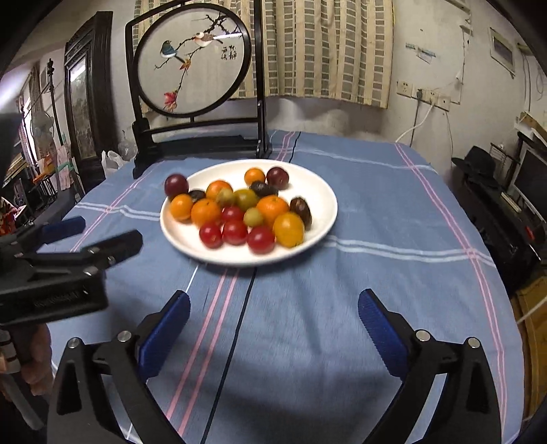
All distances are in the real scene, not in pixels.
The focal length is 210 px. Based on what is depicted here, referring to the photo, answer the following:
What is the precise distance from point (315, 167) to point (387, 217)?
20.2 centimetres

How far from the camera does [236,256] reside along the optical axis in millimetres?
246

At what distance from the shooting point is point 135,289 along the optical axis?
0.701 ft

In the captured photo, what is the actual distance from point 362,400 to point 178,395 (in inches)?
6.24

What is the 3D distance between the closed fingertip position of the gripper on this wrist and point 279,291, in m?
0.09

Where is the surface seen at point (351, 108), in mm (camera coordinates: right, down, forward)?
(397, -639, 896)

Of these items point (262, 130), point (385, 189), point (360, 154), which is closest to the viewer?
point (385, 189)

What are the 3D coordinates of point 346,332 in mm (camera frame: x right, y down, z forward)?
(68, 94, 175)

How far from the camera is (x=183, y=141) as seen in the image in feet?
1.52

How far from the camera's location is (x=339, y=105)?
0.90 meters

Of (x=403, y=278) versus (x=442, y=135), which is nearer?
(x=403, y=278)

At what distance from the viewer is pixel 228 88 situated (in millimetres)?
369

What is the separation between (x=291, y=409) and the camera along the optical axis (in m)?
0.12

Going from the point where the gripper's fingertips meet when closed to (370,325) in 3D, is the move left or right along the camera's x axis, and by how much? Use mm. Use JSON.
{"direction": "right", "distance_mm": 48}

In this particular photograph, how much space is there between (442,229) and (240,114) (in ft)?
3.55

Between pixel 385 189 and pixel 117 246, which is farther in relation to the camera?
pixel 385 189

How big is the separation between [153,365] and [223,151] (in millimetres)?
475

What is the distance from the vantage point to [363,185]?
377 mm

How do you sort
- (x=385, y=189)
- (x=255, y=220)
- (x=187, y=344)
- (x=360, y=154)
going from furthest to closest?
(x=360, y=154)
(x=385, y=189)
(x=255, y=220)
(x=187, y=344)

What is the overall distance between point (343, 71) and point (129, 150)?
1515 mm

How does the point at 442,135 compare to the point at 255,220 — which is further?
the point at 442,135

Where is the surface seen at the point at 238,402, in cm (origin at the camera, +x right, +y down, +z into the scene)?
(-3.0, 14.1, 13.1)

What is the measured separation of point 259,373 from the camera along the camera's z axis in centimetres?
15.1

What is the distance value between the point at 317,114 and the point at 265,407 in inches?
45.48

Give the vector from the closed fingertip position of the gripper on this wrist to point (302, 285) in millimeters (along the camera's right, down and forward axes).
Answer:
(29, 20, 90)

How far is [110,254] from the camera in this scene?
0.317 feet

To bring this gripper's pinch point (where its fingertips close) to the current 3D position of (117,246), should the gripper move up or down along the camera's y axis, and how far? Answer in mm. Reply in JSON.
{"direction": "up", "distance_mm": 28}
